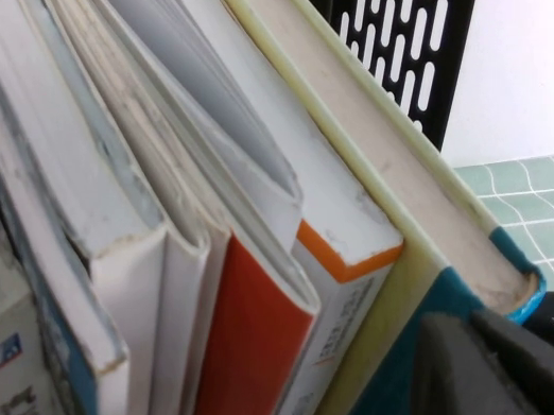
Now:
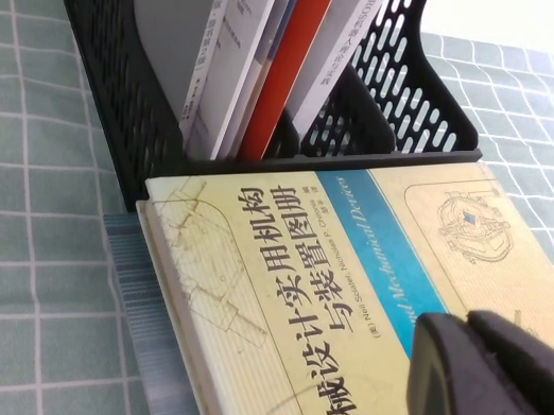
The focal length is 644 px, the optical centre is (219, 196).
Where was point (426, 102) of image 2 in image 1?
hidden
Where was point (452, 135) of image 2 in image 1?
hidden
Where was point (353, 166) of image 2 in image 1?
out of view
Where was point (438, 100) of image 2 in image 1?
hidden
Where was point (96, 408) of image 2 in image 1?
out of view
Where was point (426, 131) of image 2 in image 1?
hidden
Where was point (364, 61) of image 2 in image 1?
hidden
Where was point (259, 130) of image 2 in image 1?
out of view
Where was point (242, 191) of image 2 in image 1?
out of view
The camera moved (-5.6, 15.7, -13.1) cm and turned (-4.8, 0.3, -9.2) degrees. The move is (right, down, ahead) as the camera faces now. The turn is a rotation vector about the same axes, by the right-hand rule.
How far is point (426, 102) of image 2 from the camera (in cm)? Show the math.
In image 1: hidden, so can't triangulate
Estimated depth ≈ 56.1 cm
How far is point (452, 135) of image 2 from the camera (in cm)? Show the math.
In image 1: hidden, so can't triangulate
Estimated depth ≈ 54.4 cm
